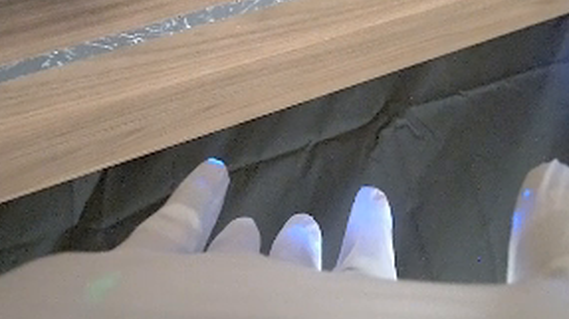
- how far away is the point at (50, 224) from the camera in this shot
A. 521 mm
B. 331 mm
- A. 521 mm
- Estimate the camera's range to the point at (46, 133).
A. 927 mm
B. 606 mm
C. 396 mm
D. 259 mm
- C. 396 mm
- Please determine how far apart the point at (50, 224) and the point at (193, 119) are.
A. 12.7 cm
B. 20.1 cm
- B. 20.1 cm
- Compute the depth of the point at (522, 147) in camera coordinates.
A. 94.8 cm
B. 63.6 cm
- B. 63.6 cm
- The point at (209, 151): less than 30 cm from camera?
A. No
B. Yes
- A. No
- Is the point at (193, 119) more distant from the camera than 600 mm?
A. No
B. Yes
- A. No
